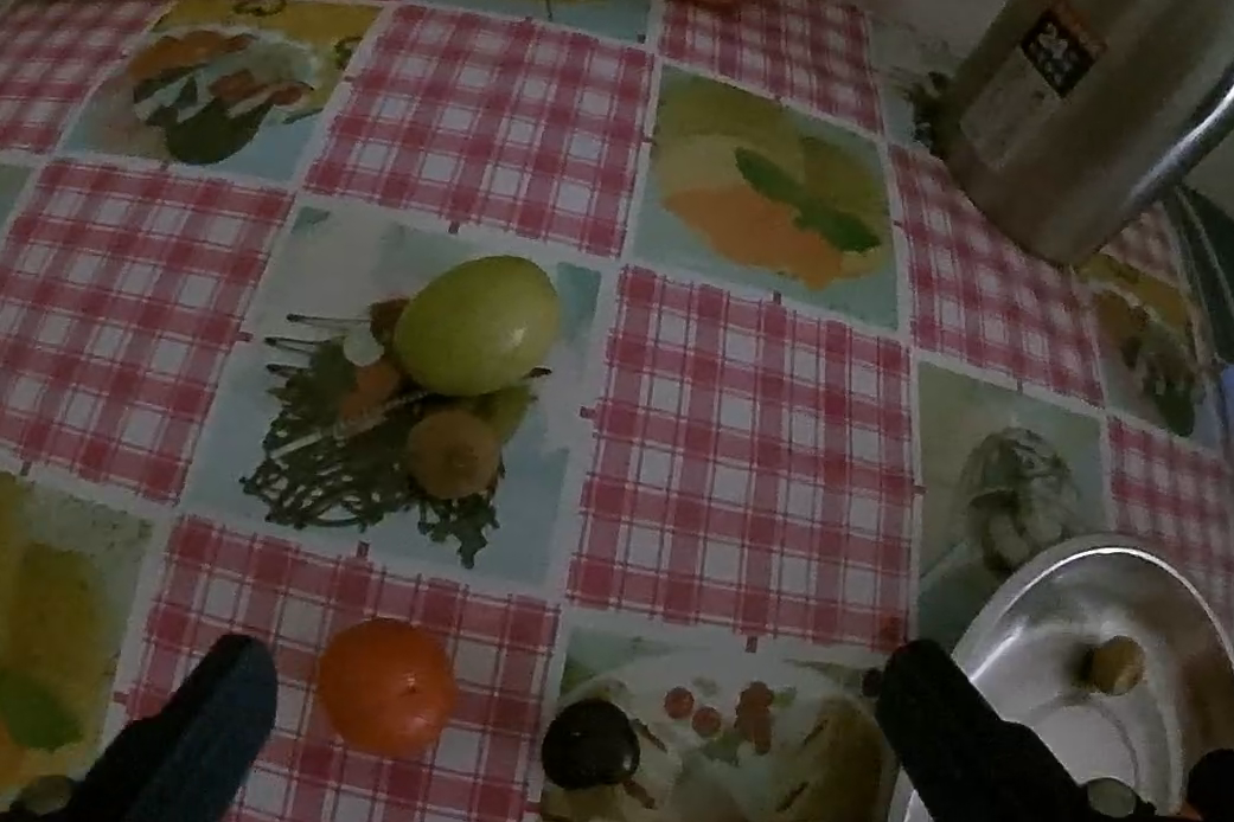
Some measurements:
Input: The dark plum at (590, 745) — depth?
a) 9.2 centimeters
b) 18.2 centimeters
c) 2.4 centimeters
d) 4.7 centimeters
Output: b
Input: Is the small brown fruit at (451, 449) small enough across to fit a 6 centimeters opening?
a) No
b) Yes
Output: b
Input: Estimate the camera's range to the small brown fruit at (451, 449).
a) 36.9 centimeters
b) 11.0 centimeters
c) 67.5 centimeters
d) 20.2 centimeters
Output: d
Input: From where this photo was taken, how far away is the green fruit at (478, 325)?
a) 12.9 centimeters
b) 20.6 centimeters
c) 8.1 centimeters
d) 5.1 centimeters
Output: b
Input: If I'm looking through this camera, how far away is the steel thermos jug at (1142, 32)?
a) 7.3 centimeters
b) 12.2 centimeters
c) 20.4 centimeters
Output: c
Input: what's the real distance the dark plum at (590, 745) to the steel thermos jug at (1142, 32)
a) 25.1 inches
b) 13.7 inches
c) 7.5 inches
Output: b
